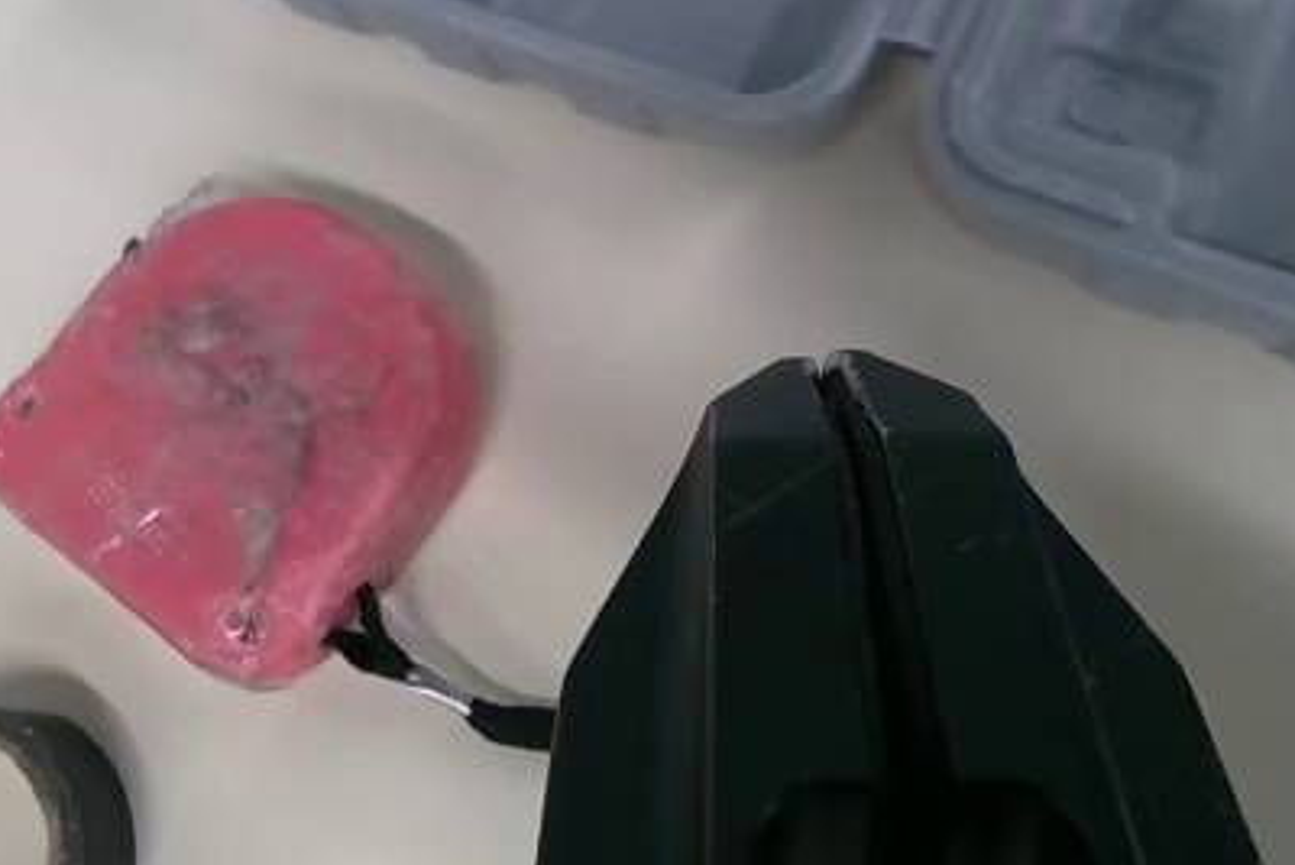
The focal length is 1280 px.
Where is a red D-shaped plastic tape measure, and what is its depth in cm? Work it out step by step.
Location: (247, 429)
Edge pixels: (118, 594), (378, 238)
Size in the image = √((378 - 118)² + (594 - 238)²) = 441 px
Physical size ≈ 5.7 cm
Depth = focal length × physical size / size in the image = 1280 × 5.7 / 441 = 16.5 cm
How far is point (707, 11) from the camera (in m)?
0.191
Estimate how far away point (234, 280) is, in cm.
17.2
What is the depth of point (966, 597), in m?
0.066
